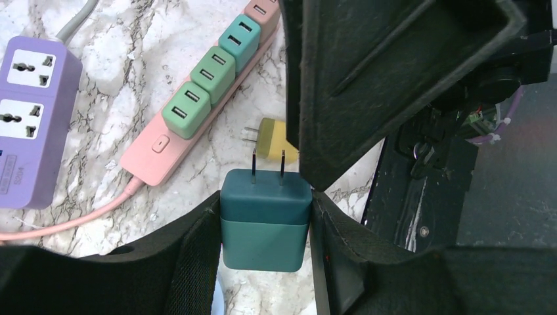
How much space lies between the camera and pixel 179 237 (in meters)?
0.084

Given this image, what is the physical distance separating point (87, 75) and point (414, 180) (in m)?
0.392

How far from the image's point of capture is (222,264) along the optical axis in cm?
29.2

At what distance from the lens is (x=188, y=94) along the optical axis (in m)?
0.243

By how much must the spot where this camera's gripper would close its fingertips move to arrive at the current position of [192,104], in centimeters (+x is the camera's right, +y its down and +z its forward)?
(-6.8, -6.6, 9.2)

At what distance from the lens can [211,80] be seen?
24.8 centimetres

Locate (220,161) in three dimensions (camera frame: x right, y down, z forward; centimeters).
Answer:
(-6.6, 0.1, 31.1)

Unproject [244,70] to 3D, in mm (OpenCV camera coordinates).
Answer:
(-40, -98, 309)

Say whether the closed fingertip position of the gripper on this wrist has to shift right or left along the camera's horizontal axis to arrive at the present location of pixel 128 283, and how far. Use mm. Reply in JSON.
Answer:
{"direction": "left", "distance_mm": 20}

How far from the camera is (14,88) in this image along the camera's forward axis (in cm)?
25.5

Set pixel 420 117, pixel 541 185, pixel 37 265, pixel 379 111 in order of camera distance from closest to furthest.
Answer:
1. pixel 37 265
2. pixel 379 111
3. pixel 420 117
4. pixel 541 185

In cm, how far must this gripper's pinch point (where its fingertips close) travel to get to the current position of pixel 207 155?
17.8

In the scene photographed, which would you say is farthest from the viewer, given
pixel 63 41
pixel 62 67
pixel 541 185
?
pixel 541 185

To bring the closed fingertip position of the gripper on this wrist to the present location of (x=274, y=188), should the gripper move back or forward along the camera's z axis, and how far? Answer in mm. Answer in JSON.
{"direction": "back", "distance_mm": 23}

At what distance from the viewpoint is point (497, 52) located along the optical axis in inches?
9.73

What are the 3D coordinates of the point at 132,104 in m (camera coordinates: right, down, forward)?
(-0.159, -0.061, 0.303)

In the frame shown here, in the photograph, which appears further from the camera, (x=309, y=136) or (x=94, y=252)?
(x=94, y=252)

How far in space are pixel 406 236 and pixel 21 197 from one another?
391 millimetres

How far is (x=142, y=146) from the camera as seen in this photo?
27.1cm

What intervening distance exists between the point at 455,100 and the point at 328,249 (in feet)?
1.075

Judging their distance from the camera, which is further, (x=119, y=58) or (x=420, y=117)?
(x=420, y=117)

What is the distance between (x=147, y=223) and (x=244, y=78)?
7.51 inches

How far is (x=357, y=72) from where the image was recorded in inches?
3.69

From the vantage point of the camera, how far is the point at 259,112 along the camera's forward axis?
0.330 m

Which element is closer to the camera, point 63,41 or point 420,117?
point 63,41

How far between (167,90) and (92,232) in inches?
6.45

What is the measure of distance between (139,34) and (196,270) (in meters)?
0.319
